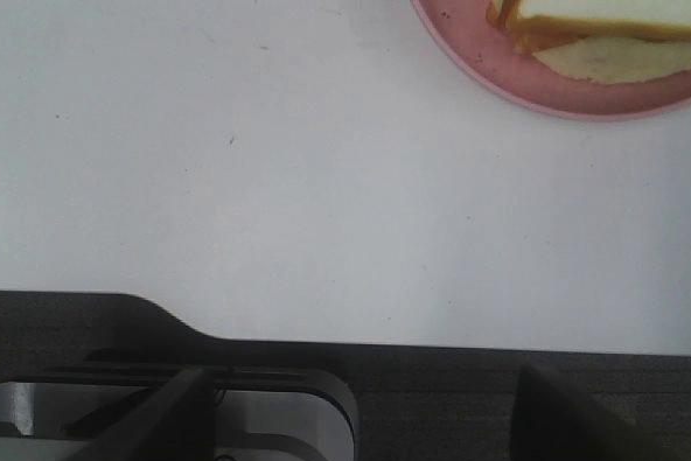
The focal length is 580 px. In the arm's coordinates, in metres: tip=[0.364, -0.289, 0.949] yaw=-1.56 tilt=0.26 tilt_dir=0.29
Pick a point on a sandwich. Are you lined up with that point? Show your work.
Sandwich: pixel (620, 18)
Going straight down, the gripper lands at: (380, 273)
Offset right in the image ~ 0.105 m
Offset up in the image ~ 0.123 m
Image right, in the arm's axes = (cos(yaw), sin(yaw)) = (cos(-1.56), sin(-1.56)) = (0.011, -1.000)
Image up, in the arm's axes = (-sin(yaw), cos(yaw)) = (1.000, 0.011)
Move = offset right * image right + offset up * image up = 0.105 * (0.011, -1.000) + 0.123 * (1.000, 0.011) = (0.124, -0.104) m
Goal = tip + move = (0.364, -0.289) + (0.124, -0.104) = (0.488, -0.393) m
Distance to move = sqrt(0.124**2 + (-0.104)**2) = 0.162 m
Lined up (within 0.02 m)? 0.162 >= 0.02, so no
